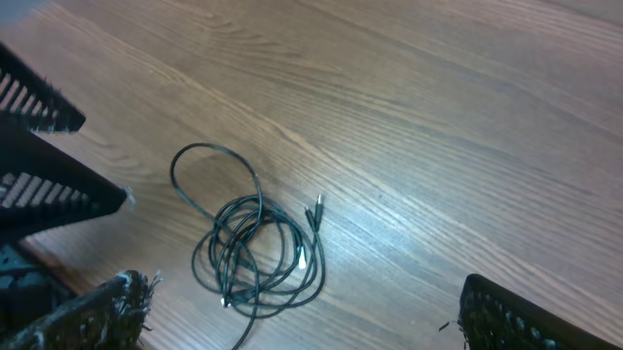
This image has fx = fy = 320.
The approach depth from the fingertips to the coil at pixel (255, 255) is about 11.1 in.
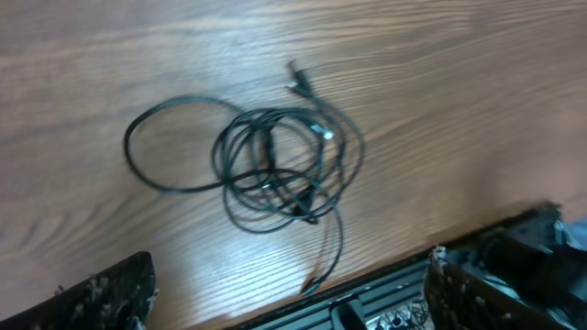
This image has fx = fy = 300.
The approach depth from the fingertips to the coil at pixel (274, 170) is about 10.0 in.
